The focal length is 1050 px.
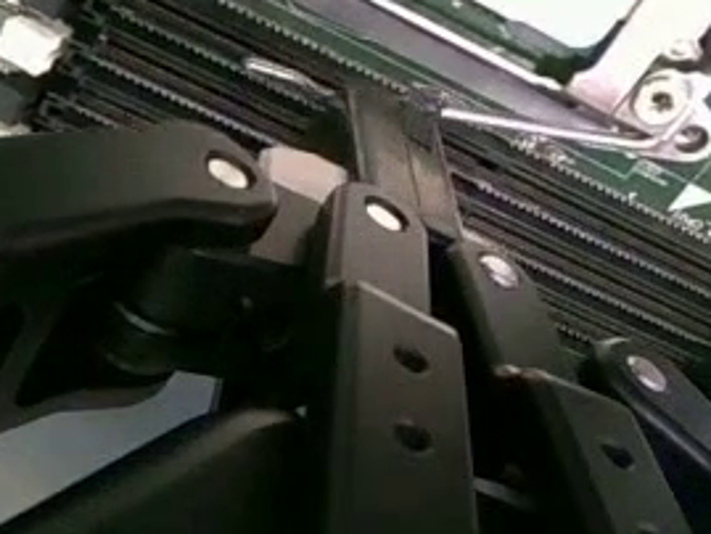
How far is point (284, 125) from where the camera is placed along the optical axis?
0.179m

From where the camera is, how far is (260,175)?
0.375 feet

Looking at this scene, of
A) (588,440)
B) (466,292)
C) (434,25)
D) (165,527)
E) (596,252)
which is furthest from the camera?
(596,252)

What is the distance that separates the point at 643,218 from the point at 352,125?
0.073 m

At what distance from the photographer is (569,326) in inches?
8.08

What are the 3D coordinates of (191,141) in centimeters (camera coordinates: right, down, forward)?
(-1.8, -1.4, 11.2)

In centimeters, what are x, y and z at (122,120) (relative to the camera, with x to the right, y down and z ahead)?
(-4.0, -2.5, 17.6)

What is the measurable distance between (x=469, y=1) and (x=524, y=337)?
68 mm

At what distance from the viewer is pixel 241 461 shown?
0.083 meters

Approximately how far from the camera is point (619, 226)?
19.2 cm

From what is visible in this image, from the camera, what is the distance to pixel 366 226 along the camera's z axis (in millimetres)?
115

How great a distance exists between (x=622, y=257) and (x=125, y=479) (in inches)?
5.40

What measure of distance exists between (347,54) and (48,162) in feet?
0.279

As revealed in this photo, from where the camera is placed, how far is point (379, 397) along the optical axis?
0.280ft

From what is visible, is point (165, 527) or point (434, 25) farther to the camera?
point (434, 25)

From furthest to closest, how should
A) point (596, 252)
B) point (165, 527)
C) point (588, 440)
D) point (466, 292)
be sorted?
point (596, 252) > point (466, 292) > point (588, 440) > point (165, 527)

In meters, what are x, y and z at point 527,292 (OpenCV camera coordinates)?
(0.020, 0.003, 0.125)

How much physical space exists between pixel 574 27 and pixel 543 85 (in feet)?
0.040

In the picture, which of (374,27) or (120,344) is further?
(374,27)

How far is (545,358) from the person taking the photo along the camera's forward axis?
0.370 feet

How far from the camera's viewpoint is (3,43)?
0.496ft

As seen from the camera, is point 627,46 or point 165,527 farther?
point 627,46

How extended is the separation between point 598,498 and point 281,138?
0.106 meters
